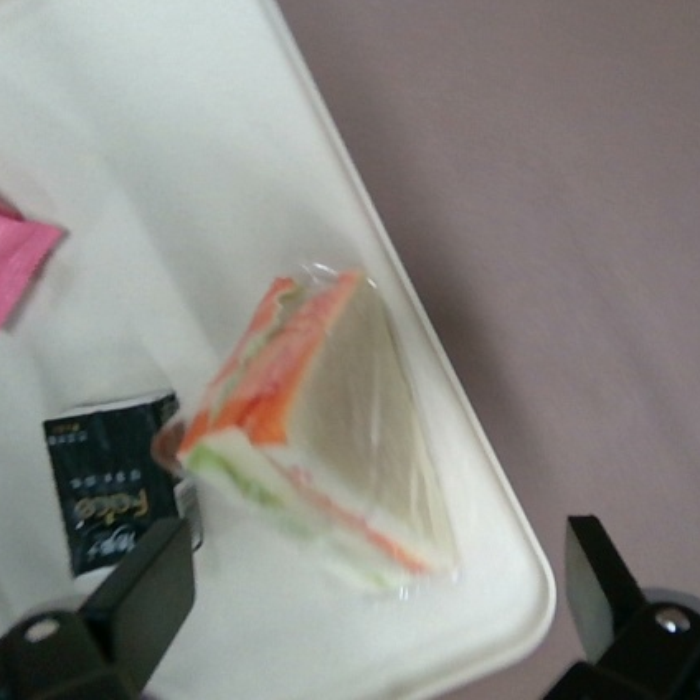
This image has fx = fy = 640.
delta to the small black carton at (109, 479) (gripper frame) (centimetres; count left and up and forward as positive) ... (12.7, -3.7, 11.3)
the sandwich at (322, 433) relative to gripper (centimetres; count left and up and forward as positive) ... (2.3, 0.6, 4.9)
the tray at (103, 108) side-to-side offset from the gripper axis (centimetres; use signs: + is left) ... 14.0
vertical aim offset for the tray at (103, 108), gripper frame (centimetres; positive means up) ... 12.6
